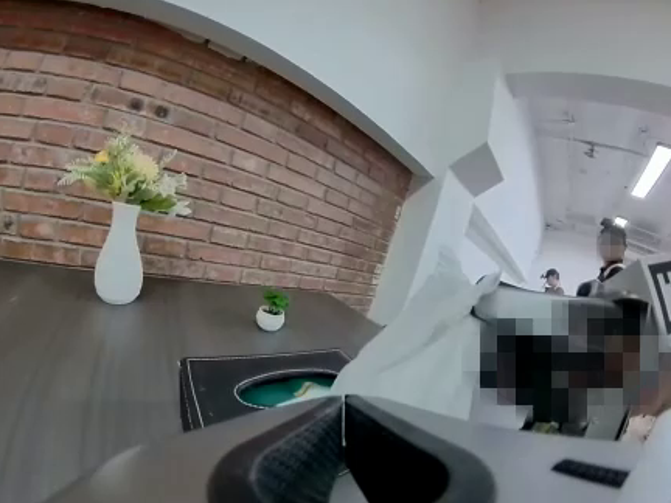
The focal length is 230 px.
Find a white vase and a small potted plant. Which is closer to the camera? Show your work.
White vase: pixel (123, 260), depth: about 37.0 cm
Small potted plant: pixel (271, 317), depth: about 50.0 cm
Depths: 37.0 < 50.0
Answer: white vase
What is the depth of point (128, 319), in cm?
35.1
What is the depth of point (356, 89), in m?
0.629
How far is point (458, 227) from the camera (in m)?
1.230
